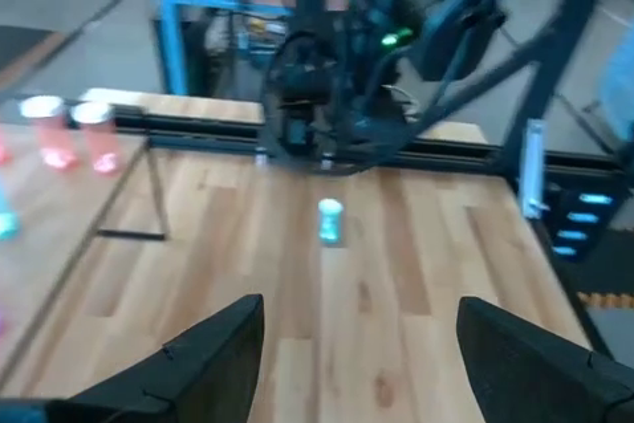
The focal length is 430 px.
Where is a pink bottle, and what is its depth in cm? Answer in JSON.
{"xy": [43, 108], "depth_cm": 36.5}
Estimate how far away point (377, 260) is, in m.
0.564
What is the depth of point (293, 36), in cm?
57.2
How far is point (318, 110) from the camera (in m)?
0.683
